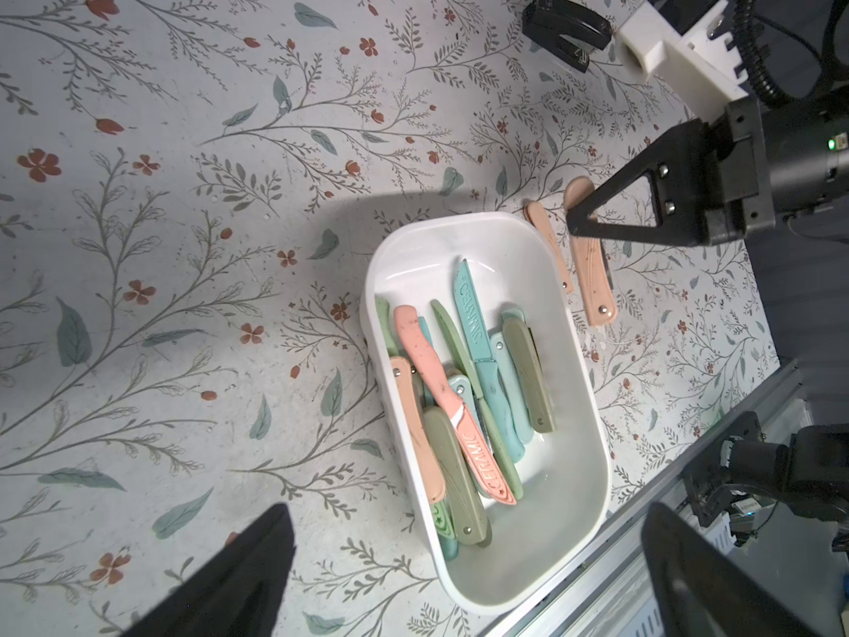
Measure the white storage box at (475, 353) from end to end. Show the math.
Real span ≈ 24.4 cm
Edge pixels: (439, 219), (539, 585)
Apparent span = √((539 - 439)² + (585 - 219)²) = 379 px
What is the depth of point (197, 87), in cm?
24.2
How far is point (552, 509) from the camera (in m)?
0.311
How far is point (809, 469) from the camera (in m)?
0.384
